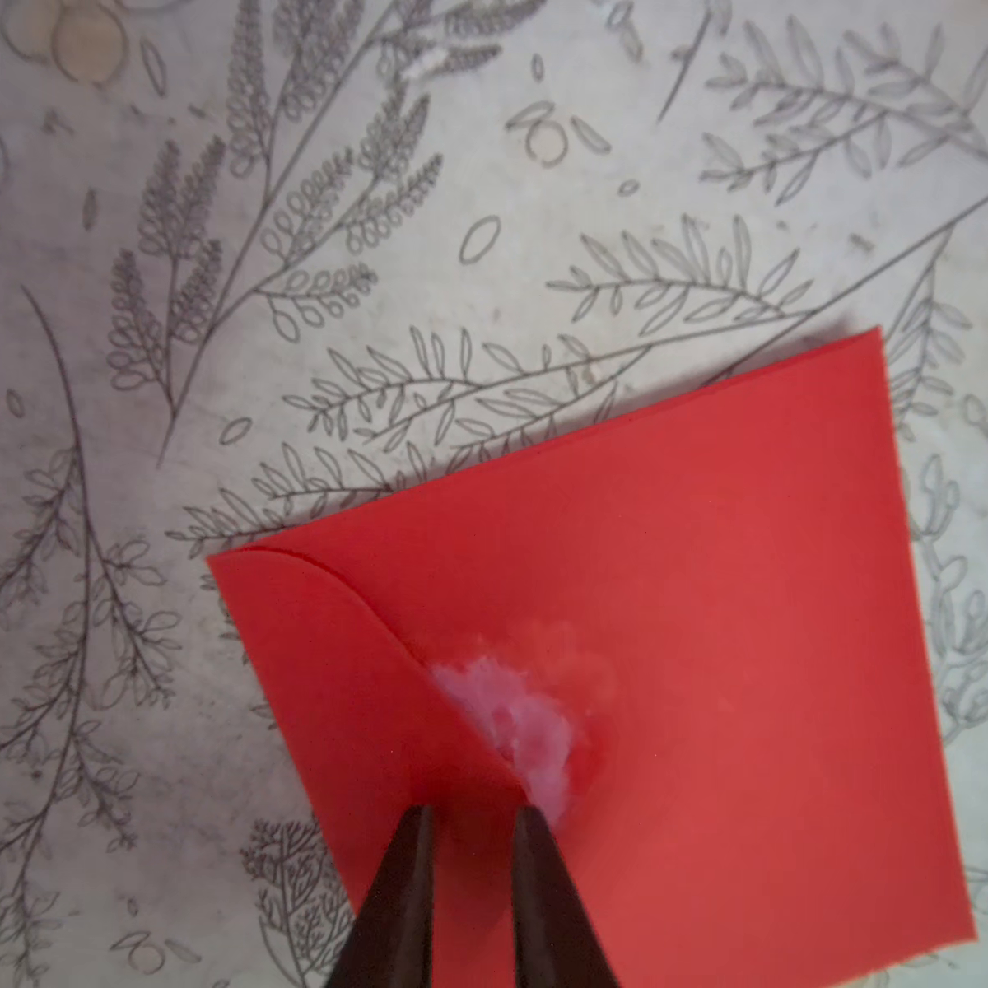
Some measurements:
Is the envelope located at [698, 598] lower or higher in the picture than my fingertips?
In the picture, the envelope located at [698, 598] appears higher than the fingertips.
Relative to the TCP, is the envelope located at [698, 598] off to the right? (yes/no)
yes
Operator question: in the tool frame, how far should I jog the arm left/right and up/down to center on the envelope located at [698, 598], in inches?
Go 1.3 in right and 1.4 in up.
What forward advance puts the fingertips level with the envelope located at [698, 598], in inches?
0.5 in or so.
